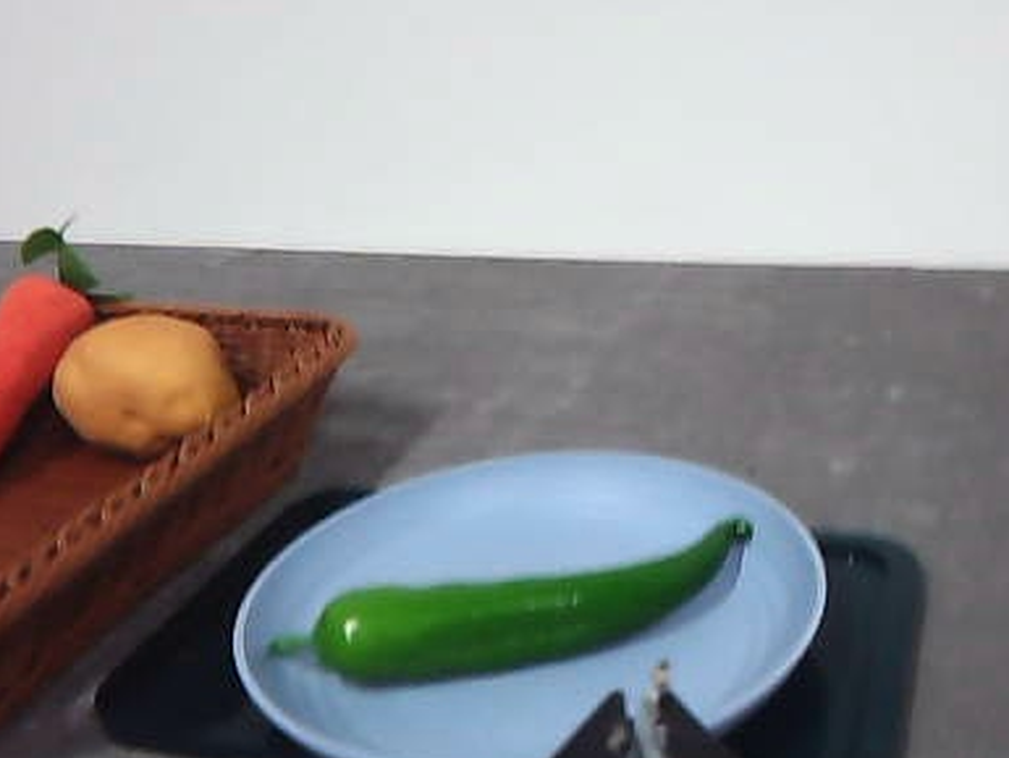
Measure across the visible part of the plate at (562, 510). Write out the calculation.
Physical size ≈ 19.3 cm
Opposite edges: (252, 699), (809, 531)
Size in pixels = √((809 - 252)² + (699 - 531)²) = 582 px
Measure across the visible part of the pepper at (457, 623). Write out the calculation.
Physical size ≈ 13.8 cm
Opposite edges: (316, 651), (712, 575)
Size in pixels = √((712 - 316)² + (651 - 575)²) = 403 px
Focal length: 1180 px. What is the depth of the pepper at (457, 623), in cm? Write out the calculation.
Distance from the camera = focal length × physical size / size in pixels = 1180 × 13.8 / 403 = 40.4 cm
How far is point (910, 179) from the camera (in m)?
0.73
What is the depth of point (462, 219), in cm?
81.5
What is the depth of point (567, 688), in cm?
39.2
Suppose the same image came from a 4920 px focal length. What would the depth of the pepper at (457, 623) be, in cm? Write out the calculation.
Distance from the camera = focal length × physical size / size in pixels = 4920 × 13.8 / 403 = 168.5 cm
